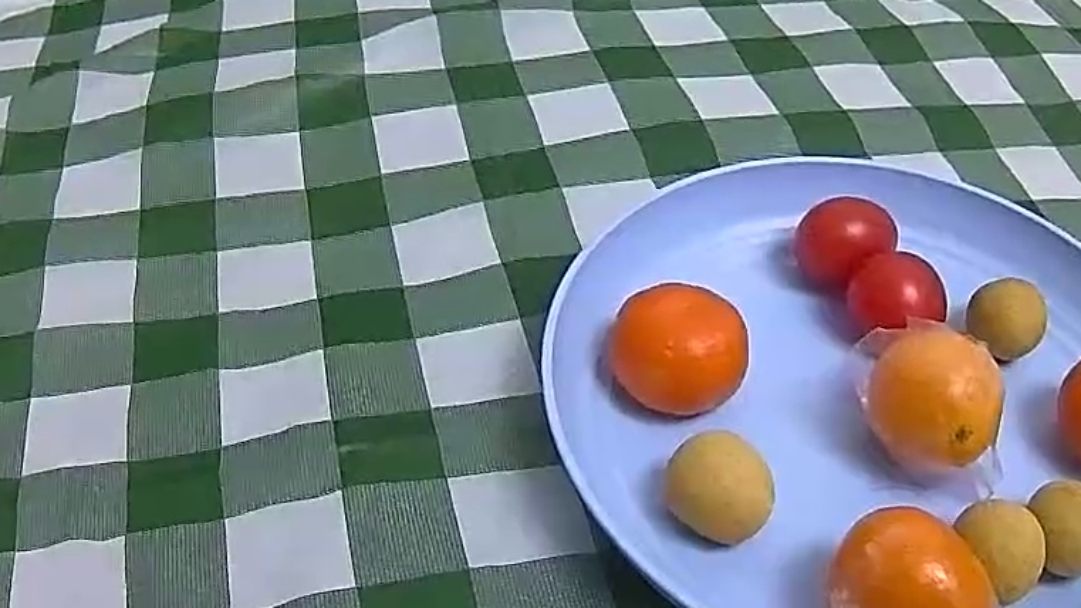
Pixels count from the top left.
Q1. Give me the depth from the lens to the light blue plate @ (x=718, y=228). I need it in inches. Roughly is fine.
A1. 14 in

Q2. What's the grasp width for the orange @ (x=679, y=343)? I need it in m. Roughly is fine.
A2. 0.04 m

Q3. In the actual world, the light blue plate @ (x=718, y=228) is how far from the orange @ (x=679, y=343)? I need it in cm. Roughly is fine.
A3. 7 cm

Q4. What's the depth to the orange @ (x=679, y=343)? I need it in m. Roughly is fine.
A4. 0.29 m

